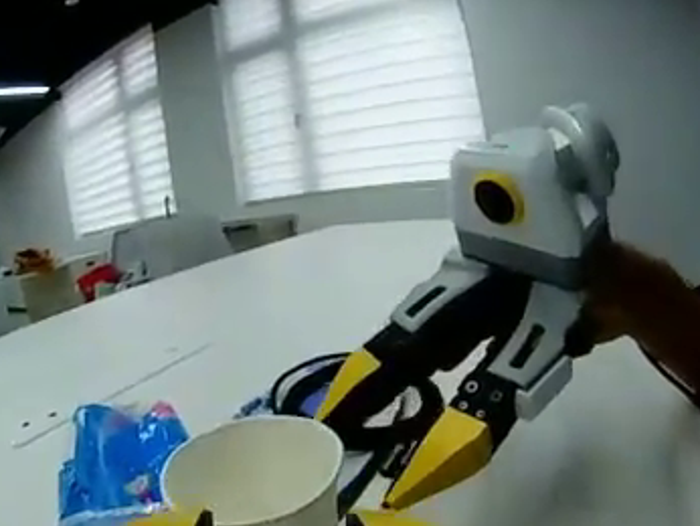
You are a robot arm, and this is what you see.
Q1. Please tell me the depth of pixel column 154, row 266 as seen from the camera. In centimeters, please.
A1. 154.6 cm

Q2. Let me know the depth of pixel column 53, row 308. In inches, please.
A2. 104.5 in

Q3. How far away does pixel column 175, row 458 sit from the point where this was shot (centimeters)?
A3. 15.2 cm

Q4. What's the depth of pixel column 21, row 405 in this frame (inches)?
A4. 14.5 in

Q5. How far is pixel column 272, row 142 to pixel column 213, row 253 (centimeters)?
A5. 129.3 cm

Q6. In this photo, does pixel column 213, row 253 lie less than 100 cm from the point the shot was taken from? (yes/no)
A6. no

